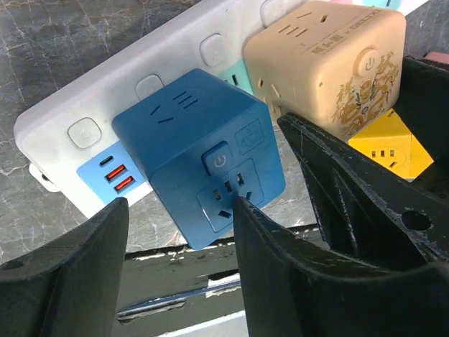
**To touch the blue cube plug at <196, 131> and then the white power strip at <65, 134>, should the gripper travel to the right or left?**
left

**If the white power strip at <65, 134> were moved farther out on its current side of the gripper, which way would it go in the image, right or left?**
left

